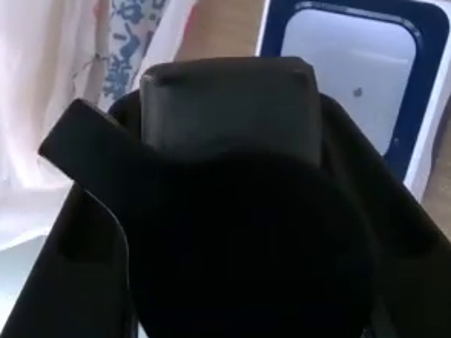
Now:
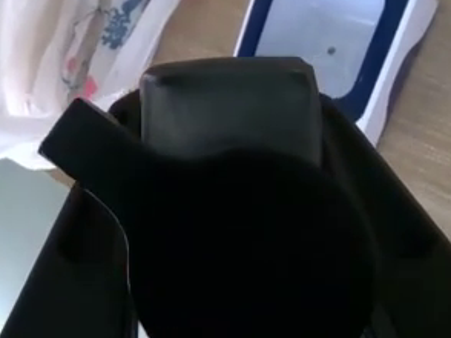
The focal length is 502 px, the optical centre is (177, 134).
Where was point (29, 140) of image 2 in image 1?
[43, 218]
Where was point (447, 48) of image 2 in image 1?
out of view
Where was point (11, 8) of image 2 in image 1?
[5, 68]
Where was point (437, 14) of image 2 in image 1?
out of view
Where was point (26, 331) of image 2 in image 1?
on the gripper
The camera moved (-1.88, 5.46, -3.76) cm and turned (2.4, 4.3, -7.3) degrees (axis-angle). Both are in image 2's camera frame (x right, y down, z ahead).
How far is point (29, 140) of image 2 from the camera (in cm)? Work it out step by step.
Match in image 1: (43, 218)
Lens distortion: small
Without the rotation = (43, 218) rotated by (-2.4, -4.3, 7.3) degrees = (-11, 221)
Shift in y = 221 - 140 = 81 px
Pixels from centre = 221 - 134 = 87 px
Depth = (focal length * move down - pixels from centre * move ahead) / shift = (502 * 5.46 - 87 * (-3.76)) / 81 = (2740.92 - (-327.12)) / 81 = 3068.04 / 81 = 37.9 cm
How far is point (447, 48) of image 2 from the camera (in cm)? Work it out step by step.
Match in image 1: out of view, so can't triangulate
Depth by eye: about 31.0 cm
